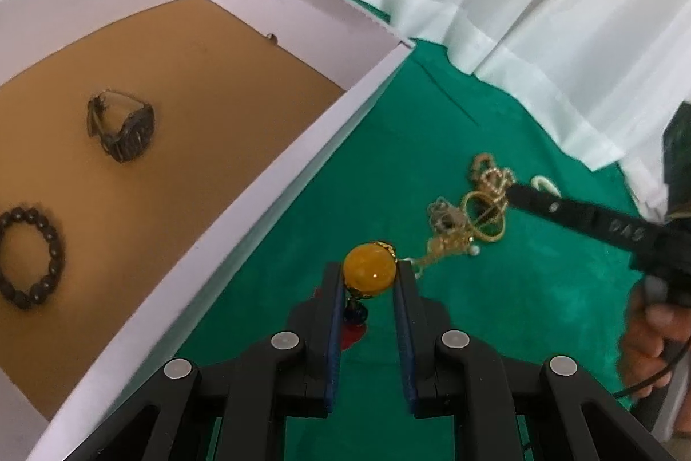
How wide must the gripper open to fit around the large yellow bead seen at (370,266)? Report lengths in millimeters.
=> 17 mm
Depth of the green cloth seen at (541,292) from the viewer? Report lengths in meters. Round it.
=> 0.40 m
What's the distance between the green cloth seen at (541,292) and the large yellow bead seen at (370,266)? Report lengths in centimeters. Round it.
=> 39 cm
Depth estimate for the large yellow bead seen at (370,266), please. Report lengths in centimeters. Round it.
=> 11 cm
